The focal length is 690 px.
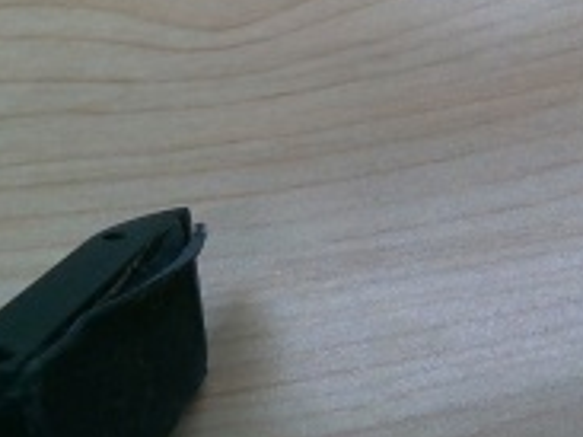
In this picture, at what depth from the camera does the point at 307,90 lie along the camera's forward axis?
0.125 m

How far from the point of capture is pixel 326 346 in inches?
4.05

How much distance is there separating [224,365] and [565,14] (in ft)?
0.283

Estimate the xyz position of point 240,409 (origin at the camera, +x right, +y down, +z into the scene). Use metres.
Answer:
(-0.007, 0.027, 0.101)

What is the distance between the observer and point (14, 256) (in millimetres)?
120

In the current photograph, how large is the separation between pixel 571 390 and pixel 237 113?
7.2 cm

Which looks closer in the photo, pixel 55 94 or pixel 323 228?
pixel 323 228

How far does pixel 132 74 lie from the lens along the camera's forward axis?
13.3 centimetres

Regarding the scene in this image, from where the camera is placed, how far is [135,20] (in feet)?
0.457

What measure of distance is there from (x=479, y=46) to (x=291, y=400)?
0.070 m

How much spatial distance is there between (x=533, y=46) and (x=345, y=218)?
4.7cm

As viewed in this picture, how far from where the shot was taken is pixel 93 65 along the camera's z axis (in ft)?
0.446

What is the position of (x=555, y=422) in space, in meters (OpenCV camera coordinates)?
(0.037, 0.028, 0.091)

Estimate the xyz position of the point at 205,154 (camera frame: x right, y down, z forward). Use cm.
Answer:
(-1.4, -1.1, 12.2)

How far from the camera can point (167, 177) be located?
0.122 meters

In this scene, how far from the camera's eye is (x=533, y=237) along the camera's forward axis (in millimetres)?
104

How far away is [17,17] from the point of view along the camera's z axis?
0.145m

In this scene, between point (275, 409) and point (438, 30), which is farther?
point (438, 30)

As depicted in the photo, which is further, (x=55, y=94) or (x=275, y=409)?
(x=55, y=94)

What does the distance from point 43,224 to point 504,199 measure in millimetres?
75

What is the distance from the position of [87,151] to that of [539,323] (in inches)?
3.18
